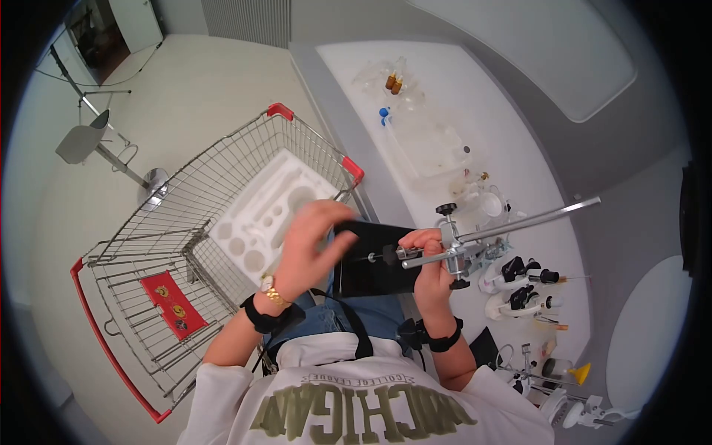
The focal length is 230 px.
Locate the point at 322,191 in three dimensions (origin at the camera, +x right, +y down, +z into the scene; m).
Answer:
(-0.098, -0.102, 0.824)

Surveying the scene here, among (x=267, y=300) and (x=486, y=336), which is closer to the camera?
(x=267, y=300)

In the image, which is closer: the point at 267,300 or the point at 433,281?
the point at 433,281

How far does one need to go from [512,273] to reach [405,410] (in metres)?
0.632

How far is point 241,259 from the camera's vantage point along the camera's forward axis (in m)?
0.754

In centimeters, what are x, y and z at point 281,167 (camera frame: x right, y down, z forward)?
(-25.7, -19.3, 81.5)

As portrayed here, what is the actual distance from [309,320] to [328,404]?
27.5 cm

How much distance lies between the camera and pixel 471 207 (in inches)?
24.45

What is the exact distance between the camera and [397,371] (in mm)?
238

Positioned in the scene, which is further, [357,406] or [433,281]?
[433,281]

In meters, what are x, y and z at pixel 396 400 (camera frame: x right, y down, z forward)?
(0.050, 0.193, 0.184)

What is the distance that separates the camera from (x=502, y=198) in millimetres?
630

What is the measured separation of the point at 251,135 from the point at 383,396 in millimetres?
822

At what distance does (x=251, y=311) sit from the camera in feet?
0.981

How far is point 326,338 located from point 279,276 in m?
0.156

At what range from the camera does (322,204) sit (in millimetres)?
310

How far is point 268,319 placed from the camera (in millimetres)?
300

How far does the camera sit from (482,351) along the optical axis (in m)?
0.631

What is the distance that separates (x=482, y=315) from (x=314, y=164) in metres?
0.842

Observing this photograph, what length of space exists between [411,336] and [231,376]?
0.952 ft

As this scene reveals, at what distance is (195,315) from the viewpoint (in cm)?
64.9

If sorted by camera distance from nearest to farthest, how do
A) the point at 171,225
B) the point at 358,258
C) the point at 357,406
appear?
the point at 357,406 → the point at 358,258 → the point at 171,225

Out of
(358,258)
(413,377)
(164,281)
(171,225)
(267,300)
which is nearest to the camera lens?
(413,377)
